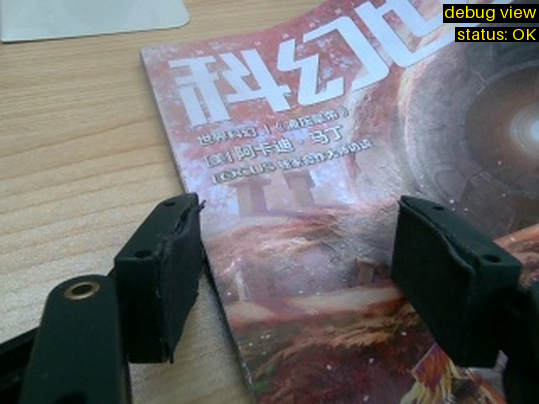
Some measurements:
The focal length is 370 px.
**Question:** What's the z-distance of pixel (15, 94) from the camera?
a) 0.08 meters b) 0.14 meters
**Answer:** b)

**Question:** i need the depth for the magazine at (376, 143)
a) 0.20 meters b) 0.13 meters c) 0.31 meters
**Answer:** b)

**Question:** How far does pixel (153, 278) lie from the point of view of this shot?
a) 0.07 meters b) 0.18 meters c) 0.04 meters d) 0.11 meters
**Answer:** a)

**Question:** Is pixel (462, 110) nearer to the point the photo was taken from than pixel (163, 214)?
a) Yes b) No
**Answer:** b)

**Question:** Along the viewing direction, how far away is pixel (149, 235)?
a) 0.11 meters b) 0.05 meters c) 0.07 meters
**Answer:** c)

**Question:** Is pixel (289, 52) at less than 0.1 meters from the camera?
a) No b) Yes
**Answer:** a)

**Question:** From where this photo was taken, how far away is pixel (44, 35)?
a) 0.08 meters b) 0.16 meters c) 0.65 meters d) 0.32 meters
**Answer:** b)

